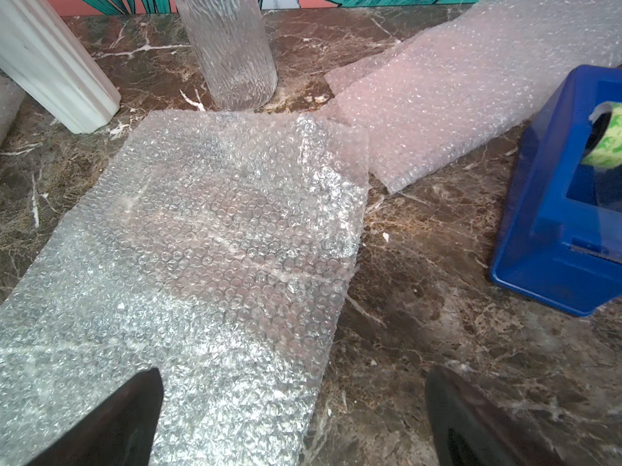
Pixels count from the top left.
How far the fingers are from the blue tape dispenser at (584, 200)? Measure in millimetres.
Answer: About 226mm.
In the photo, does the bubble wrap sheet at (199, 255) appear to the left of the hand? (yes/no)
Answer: Yes.
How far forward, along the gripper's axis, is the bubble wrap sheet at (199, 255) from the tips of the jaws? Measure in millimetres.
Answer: About 154mm.
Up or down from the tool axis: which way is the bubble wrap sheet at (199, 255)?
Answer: Down.
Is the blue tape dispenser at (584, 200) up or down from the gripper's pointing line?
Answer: Up.
